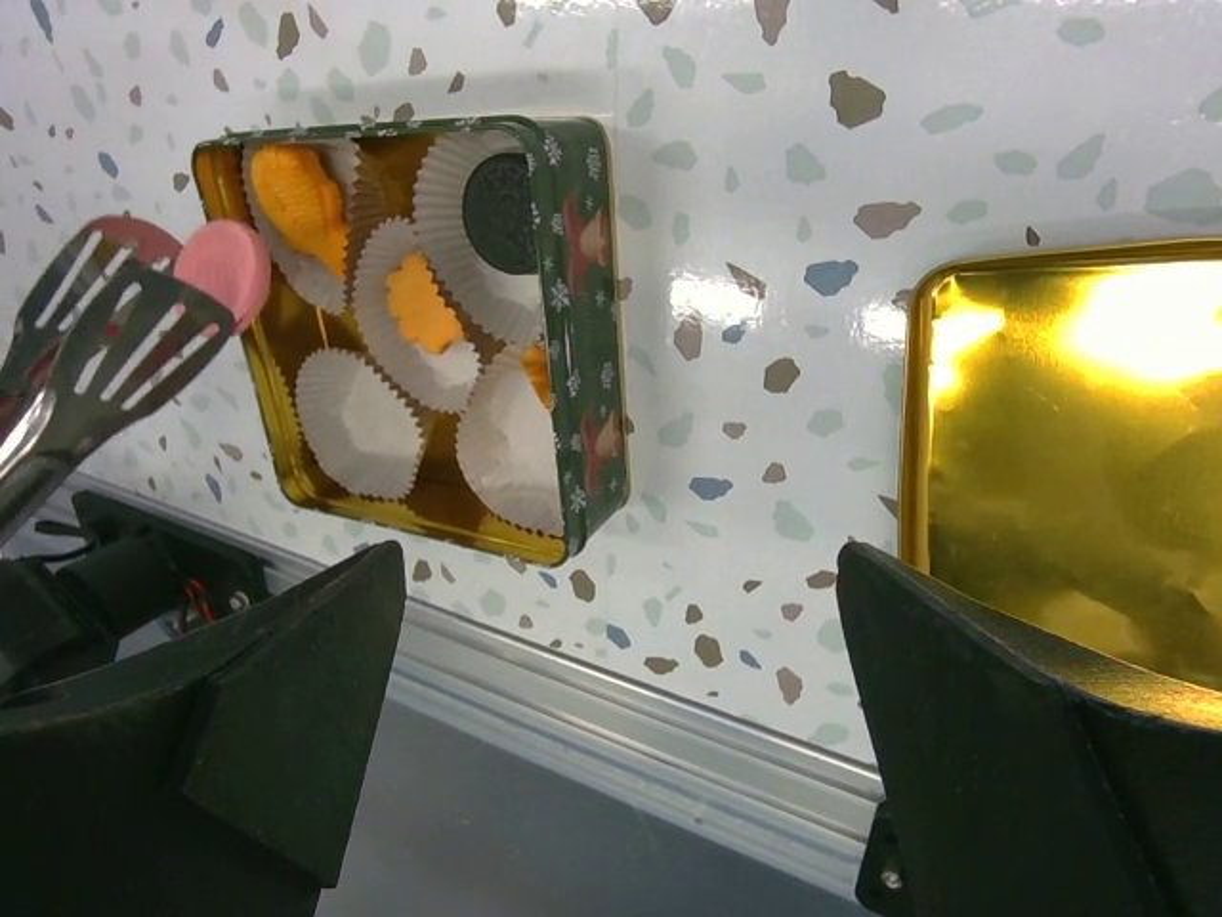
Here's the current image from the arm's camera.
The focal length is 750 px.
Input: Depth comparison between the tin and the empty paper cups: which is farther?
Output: The empty paper cups is further.
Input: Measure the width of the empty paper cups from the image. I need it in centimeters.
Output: 7.6 centimetres wide.
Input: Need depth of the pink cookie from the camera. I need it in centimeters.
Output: About 28.8 centimetres from the camera.
